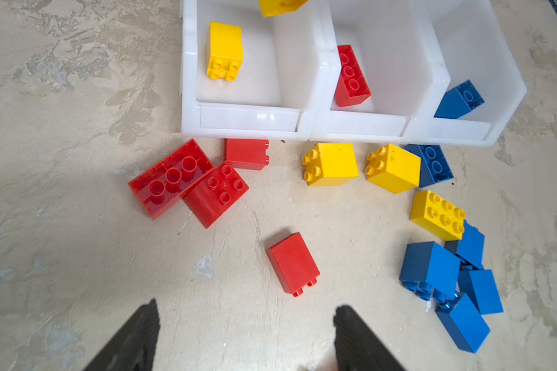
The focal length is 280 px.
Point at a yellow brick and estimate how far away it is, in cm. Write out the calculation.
Location: (329, 162)
Opposite edges: (304, 166), (357, 162)
Size in the image = √((357 − 304)² + (166 − 162)²) = 53 px
Real size ≈ 5.0 cm
Depth = focal length × real size ÷ size in the image = 280 × 5.0 ÷ 53 = 26.4 cm
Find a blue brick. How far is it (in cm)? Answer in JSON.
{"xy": [478, 284], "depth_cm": 27.8}
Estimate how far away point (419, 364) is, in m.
0.252
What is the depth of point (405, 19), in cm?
29.5
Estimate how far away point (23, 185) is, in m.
0.217
